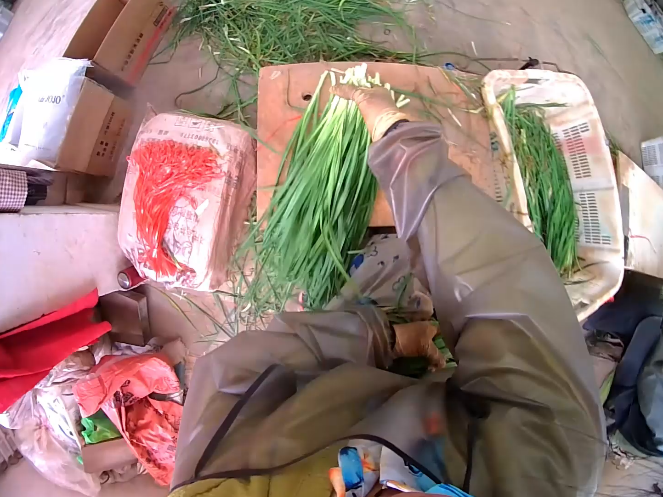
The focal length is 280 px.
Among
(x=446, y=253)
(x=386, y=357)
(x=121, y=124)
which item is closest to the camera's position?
(x=446, y=253)

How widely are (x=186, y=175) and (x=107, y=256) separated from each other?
38.5 centimetres

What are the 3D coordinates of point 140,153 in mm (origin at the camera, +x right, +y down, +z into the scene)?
(-528, -263, 620)

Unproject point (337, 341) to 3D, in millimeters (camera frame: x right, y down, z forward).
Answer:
(9, 124, 363)

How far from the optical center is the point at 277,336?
379 mm

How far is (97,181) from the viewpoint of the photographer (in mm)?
810

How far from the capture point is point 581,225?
0.693m

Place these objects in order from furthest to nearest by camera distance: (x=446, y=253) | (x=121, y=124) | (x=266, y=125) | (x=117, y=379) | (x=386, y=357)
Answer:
(x=121, y=124) → (x=117, y=379) → (x=266, y=125) → (x=386, y=357) → (x=446, y=253)

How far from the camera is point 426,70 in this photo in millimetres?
522

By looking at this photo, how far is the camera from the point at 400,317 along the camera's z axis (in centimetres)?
44.3

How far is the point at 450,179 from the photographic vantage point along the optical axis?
11.76 inches

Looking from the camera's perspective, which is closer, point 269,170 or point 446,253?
point 446,253

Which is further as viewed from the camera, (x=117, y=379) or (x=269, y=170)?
(x=117, y=379)

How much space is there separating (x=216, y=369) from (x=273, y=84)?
548 millimetres

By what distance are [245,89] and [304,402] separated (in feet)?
3.069

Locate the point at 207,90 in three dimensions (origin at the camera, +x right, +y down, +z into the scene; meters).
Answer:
(-0.432, -0.557, 0.814)

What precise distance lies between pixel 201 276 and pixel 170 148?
1.172ft

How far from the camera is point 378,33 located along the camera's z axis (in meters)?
0.791

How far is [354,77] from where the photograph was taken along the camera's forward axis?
358 millimetres

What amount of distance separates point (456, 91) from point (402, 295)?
467mm

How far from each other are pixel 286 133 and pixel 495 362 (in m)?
0.529

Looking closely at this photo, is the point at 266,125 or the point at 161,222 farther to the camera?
the point at 161,222

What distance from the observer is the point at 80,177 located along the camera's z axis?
0.760 meters
